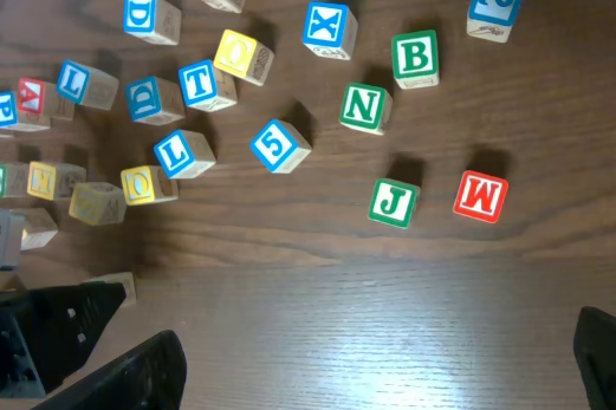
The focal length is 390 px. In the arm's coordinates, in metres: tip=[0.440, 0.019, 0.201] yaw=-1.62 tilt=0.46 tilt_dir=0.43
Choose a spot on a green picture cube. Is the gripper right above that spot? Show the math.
Green picture cube: at (395, 194)
Spot straight below the gripper: (426, 249)
Gap right in the picture: about -0.019 m
Gap up in the picture: about 0.042 m
Picture right, in the arm's axes = (cos(yaw), sin(yaw)) = (cos(-1.62), sin(-1.62)) = (-0.049, -0.999)
Picture up, in the arm's axes = (-sin(yaw), cos(yaw)) = (0.999, -0.049)
Move = gap right * picture right + gap up * picture up = -0.019 * (-0.049, -0.999) + 0.042 * (0.999, -0.049) = (0.043, 0.017) m
Goal = tip + move = (0.440, 0.019) + (0.043, 0.017) = (0.483, 0.036) m
Length of the move = sqrt(0.043^2 + 0.017^2) = 0.046 m
Lined up (within 0.02 m)? 0.046 >= 0.02, so no
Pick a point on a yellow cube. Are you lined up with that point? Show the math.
Yellow cube: at (245, 57)
Spot straight below the gripper: (426, 249)
Gap right in the picture: about -0.133 m
Gap up in the picture: about 0.145 m
Picture right, in the arm's axes = (cos(yaw), sin(yaw)) = (cos(-1.62), sin(-1.62)) = (-0.049, -0.999)
Picture up, in the arm's axes = (-sin(yaw), cos(yaw)) = (0.999, -0.049)
Move = gap right * picture right + gap up * picture up = -0.133 * (-0.049, -0.999) + 0.145 * (0.999, -0.049) = (0.151, 0.126) m
Goal = tip + move = (0.440, 0.019) + (0.151, 0.126) = (0.591, 0.145) m
Length of the move = sqrt(0.151^2 + 0.126^2) = 0.197 m
Lined up (within 0.02 m)? 0.197 >= 0.02, so no
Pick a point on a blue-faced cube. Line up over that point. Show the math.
Blue-faced cube: at (329, 36)
Spot straight below the gripper: (426, 249)
Gap right in the picture: about -0.067 m
Gap up in the picture: about 0.155 m
Picture right, in the arm's axes = (cos(yaw), sin(yaw)) = (cos(-1.62), sin(-1.62)) = (-0.049, -0.999)
Picture up, in the arm's axes = (-sin(yaw), cos(yaw)) = (0.999, -0.049)
Move = gap right * picture right + gap up * picture up = -0.067 * (-0.049, -0.999) + 0.155 * (0.999, -0.049) = (0.158, 0.059) m
Goal = tip + move = (0.440, 0.019) + (0.158, 0.059) = (0.598, 0.078) m
Length of the move = sqrt(0.158^2 + 0.059^2) = 0.169 m
Lined up already (within 0.02 m)? 0.169 >= 0.02, so no
